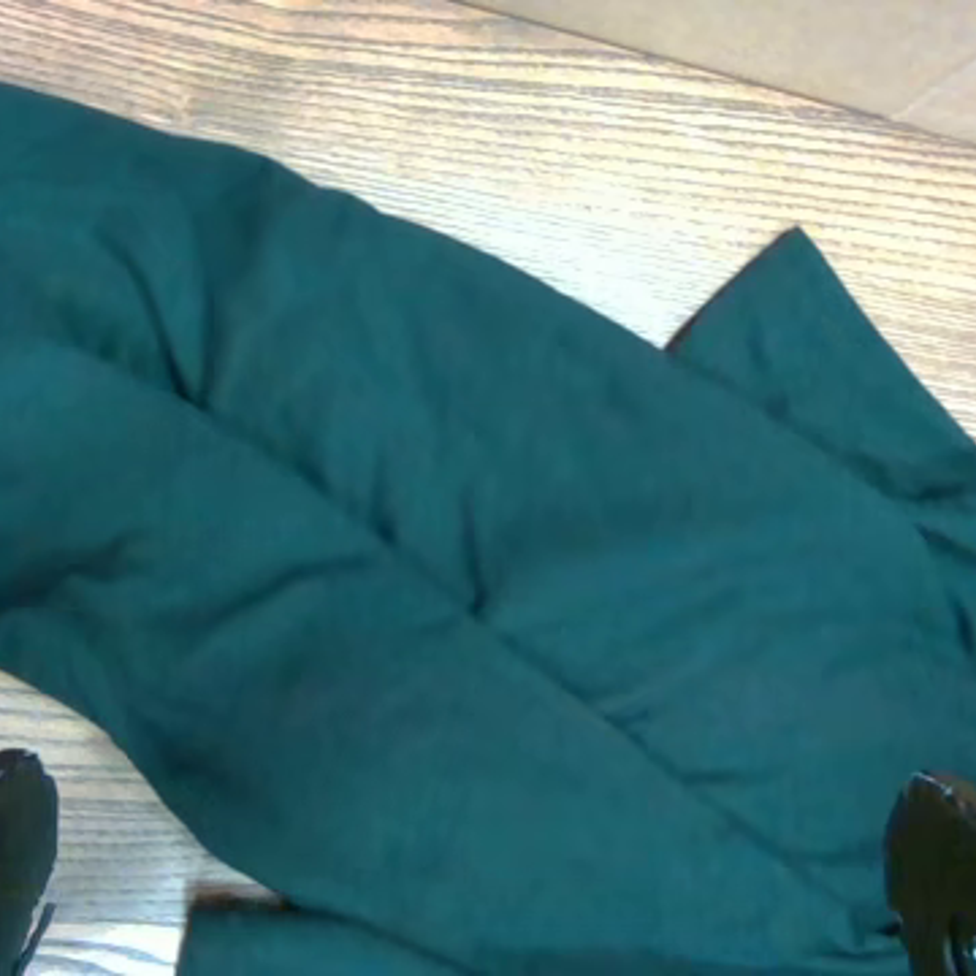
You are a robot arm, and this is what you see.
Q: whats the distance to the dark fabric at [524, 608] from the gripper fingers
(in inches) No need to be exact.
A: 10
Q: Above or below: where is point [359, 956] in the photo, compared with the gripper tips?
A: below
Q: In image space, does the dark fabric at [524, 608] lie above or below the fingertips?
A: above
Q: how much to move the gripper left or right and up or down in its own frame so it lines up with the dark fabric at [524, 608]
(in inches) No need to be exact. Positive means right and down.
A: (1, 5)
